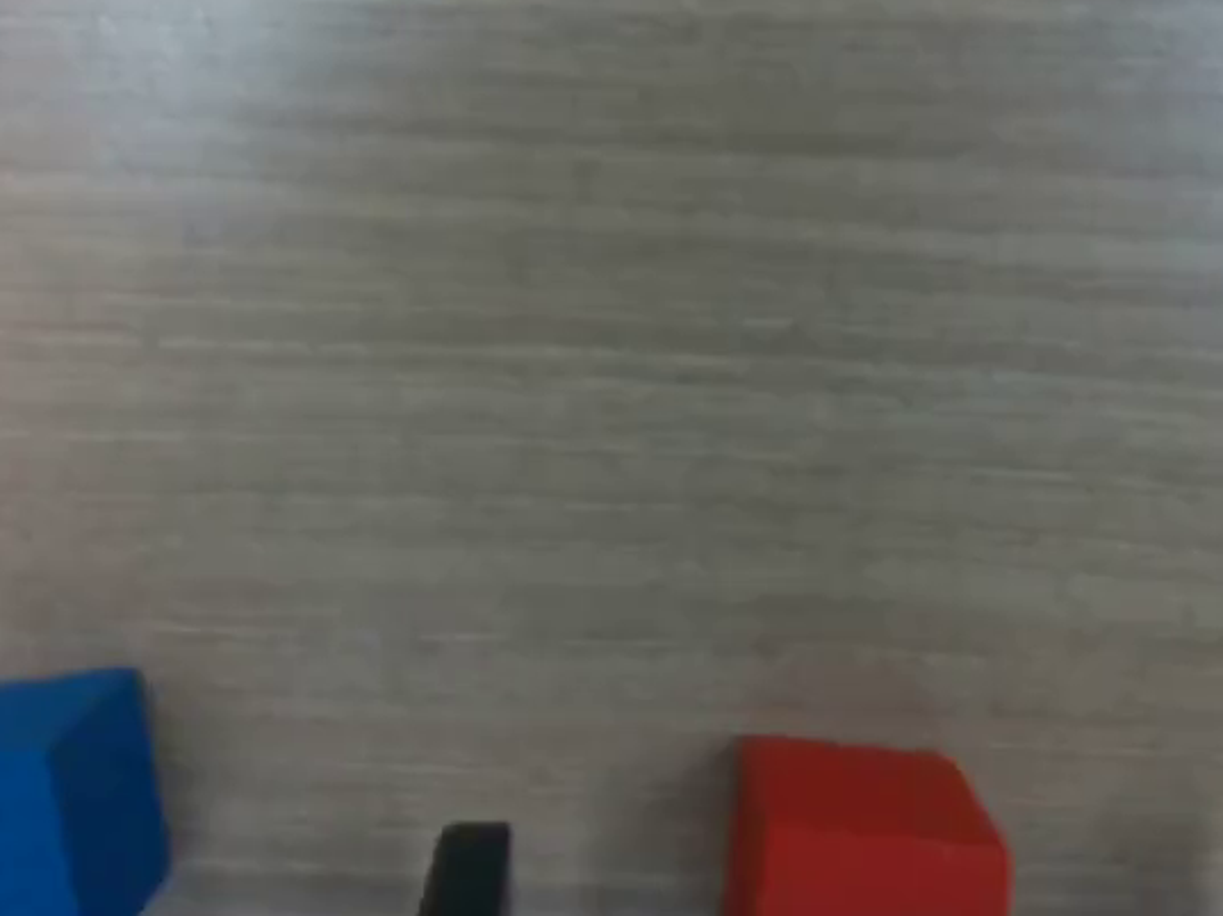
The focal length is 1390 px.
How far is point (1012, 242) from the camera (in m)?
0.160
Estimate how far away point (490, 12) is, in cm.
15.9
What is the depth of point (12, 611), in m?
0.164
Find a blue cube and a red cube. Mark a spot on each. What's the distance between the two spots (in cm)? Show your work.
Blue cube: pixel (28, 814), depth ~ 13.8 cm
Red cube: pixel (848, 830), depth ~ 14.0 cm
Offset across the image ~ 8.1 cm
Depth offset = 14.0 - 13.8 = 0.2 cm
Straight-line distance = sqrt(offset across the image**2 + depth offset**2) = sqrt(8.1**2 + 0.2**2) = 8.1 cm
